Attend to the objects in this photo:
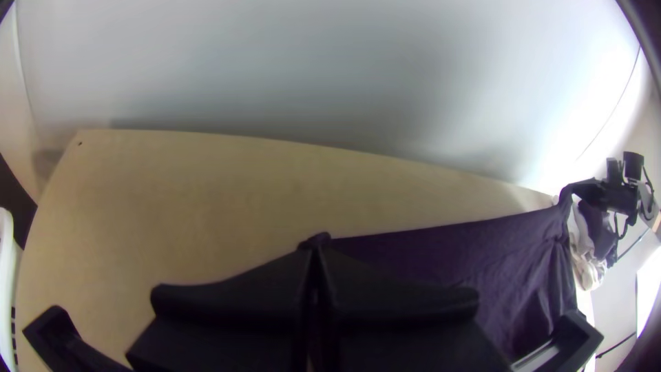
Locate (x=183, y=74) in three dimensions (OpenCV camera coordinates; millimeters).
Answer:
(-186, -167, 273)

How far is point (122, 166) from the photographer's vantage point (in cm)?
19.2

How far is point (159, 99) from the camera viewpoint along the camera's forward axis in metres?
0.294

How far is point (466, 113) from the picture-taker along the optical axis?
376mm

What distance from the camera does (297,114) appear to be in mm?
357

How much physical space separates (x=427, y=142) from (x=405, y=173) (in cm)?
19.4

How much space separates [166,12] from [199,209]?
259 mm

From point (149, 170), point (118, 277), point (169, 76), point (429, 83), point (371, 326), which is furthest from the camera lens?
point (429, 83)

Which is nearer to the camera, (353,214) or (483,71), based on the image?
(353,214)

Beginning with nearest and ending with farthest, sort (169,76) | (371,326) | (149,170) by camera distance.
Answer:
(371,326) < (149,170) < (169,76)

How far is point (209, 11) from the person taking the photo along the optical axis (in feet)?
0.690

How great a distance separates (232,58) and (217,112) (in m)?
0.094

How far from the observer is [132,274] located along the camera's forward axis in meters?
0.140

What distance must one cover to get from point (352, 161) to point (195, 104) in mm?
249

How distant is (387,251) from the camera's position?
212mm

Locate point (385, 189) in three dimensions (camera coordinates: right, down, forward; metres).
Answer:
(0.082, -0.002, 0.264)

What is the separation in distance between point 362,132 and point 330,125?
6.1cm

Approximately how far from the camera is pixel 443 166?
0.498 m

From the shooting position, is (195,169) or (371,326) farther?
(195,169)

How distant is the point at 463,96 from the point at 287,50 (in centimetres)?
31.3

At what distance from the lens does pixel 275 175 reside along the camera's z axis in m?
0.236

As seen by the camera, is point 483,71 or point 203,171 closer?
point 203,171

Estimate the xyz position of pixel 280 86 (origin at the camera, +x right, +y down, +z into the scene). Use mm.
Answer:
(-47, -149, 316)
